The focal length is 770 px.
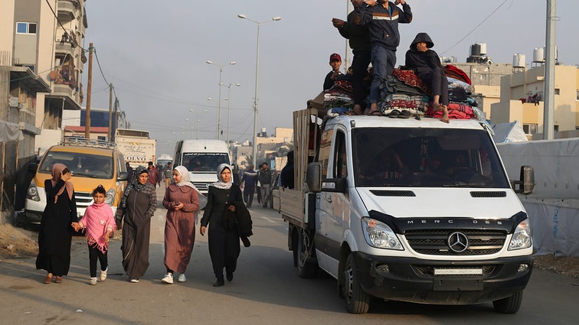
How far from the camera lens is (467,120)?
9987 millimetres

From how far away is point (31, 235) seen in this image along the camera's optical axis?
60.1 feet

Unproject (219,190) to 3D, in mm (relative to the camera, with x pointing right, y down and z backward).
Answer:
(-1053, 426, -11629)

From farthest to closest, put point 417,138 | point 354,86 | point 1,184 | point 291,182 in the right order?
point 1,184
point 291,182
point 354,86
point 417,138

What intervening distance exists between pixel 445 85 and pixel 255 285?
402 cm

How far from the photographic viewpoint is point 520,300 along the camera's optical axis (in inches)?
353

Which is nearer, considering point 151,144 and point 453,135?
point 453,135

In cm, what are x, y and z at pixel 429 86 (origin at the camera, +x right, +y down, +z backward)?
(185, -100, -1026)

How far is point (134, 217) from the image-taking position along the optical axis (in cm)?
1150

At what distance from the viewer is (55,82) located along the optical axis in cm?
5575

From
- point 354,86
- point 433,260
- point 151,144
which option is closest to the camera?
point 433,260

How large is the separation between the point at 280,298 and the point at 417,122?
2898mm

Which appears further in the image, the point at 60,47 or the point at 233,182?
the point at 60,47

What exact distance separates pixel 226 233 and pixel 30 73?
34.4 meters

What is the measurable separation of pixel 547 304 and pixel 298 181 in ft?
13.7

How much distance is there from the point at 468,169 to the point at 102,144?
15.3 m

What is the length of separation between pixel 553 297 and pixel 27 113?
41.9 m

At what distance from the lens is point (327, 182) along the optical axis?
9448mm

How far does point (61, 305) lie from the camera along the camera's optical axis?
930 cm

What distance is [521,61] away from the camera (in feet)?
253

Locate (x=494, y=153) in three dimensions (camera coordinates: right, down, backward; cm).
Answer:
(255, -11, -964)

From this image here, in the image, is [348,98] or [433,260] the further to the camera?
[348,98]

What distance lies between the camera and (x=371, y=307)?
370 inches
